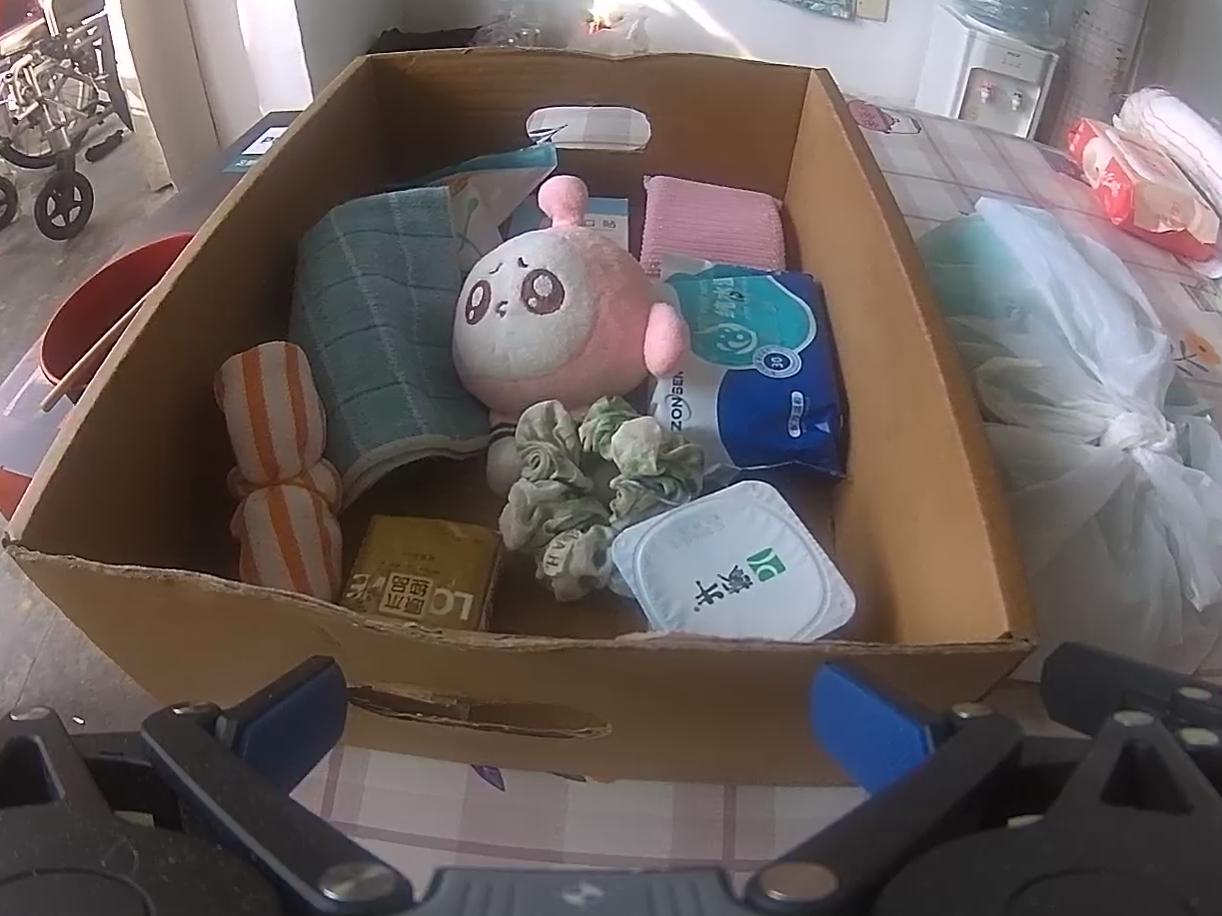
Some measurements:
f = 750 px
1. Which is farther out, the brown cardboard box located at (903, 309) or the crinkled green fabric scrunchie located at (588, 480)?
The crinkled green fabric scrunchie.
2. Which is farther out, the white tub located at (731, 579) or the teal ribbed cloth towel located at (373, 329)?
The teal ribbed cloth towel.
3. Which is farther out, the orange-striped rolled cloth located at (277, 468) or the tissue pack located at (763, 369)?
The tissue pack.
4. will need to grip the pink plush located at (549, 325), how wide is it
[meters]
0.09 meters or so.
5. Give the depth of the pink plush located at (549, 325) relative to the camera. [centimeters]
29 centimeters from the camera.
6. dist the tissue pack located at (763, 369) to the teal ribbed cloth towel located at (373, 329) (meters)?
approx 0.17 meters
